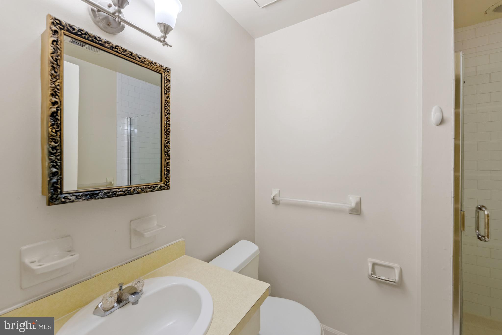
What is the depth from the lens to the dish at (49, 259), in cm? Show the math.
Opposite edges: (20, 273), (79, 254)
Actual span across the line of sight ≈ 19.7 cm
Span in pixels = √((79 − 20)² + (273 − 254)²) = 62 px
Focal length ≈ 200 px
Distance = focal length × actual span ÷ span in pixels = 200 × 19.7 ÷ 62 = 63.5 cm
